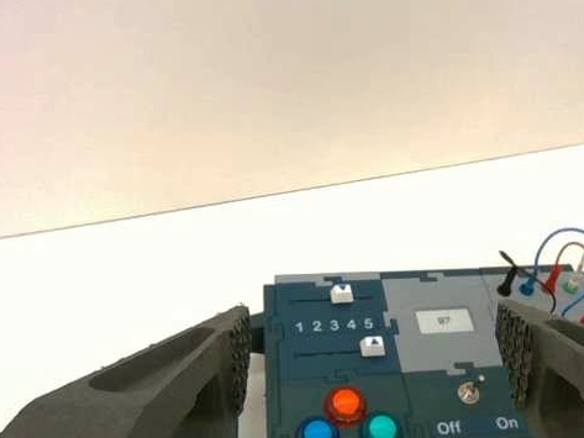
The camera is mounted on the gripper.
So how far away from us is point x=72, y=359 in this picture?
A: 85.0 centimeters B: 32.1 centimeters C: 138.2 centimeters D: 52.2 centimeters
D
how far is it point x=133, y=281 to the box seen at x=441, y=360
A: 33.8 centimeters B: 20.9 centimeters
A
Let me know the depth of point x=445, y=164.
A: 38.8 centimeters B: 73.4 centimeters
B
What's the camera's distance to the box seen at x=441, y=360?
A: 42.8 centimeters B: 9.7 centimeters C: 20.4 centimeters
A
Check whether the distance from the camera to point x=133, y=281 is below 110 centimeters.
A: No B: Yes
B
